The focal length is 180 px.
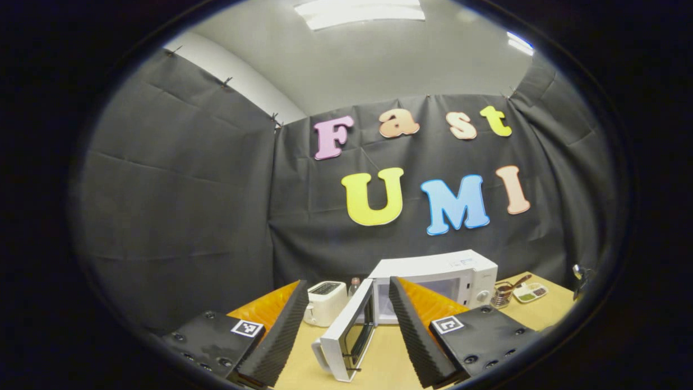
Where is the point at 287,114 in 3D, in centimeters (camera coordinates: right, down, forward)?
(-92.2, -144.4, 243.8)

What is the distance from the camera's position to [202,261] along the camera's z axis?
22.33 inches

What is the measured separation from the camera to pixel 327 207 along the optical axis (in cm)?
101.8

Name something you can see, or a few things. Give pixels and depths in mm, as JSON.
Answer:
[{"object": "white boxy microwave oven", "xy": [436, 280], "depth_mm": 448}]

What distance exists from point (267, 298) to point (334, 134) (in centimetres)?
125.4

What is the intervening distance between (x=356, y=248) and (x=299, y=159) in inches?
30.19

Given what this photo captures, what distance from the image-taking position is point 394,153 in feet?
3.347

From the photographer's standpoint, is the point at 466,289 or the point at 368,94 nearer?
the point at 466,289

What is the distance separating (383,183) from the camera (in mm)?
978

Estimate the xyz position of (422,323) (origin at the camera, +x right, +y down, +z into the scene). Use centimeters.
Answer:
(4.2, 8.0, 6.7)

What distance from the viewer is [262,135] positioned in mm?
1189

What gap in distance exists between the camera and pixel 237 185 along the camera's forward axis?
90.0cm

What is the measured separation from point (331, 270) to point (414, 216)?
1.845 ft

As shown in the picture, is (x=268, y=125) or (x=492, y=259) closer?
(x=492, y=259)

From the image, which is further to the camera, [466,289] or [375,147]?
[375,147]

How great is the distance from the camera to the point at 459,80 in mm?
1656

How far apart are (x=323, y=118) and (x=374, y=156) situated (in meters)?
0.623

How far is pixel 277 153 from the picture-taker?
1.252 m
